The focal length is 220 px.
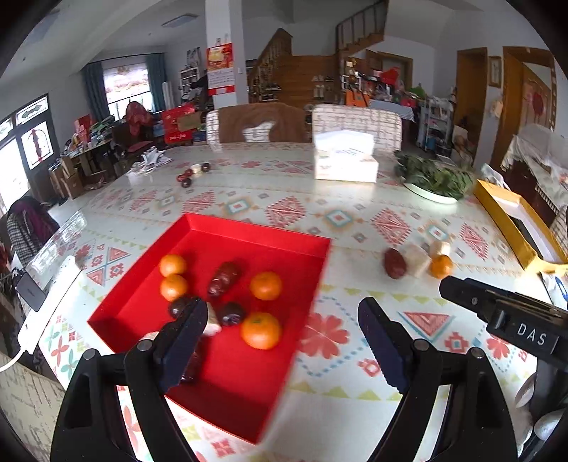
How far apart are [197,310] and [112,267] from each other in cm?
31.5

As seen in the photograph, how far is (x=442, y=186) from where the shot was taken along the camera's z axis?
0.373 metres

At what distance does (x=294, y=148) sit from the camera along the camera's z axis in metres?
0.662

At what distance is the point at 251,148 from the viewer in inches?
27.21

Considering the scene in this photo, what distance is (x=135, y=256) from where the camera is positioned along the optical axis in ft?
1.012

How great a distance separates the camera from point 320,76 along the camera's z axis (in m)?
3.013

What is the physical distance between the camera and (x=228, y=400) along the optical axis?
0.154 metres

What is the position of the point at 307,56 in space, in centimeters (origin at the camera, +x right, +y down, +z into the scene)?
(48.5, -372.4, 326.5)

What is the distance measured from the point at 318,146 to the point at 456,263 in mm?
359

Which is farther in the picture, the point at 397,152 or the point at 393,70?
the point at 393,70

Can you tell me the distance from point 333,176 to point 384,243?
0.208 m

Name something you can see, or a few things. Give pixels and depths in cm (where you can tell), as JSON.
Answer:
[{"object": "white power strip", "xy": [46, 306]}, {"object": "red tray", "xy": [249, 231], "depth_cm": 30.3}]

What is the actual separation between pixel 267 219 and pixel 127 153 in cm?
337.8

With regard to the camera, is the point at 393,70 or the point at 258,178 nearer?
the point at 258,178

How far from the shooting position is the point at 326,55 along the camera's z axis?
322.5cm

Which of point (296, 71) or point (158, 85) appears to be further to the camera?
point (158, 85)

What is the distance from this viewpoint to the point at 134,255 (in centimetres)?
31.0

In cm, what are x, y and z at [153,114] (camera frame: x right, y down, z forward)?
(-221.4, -212.9, 277.4)
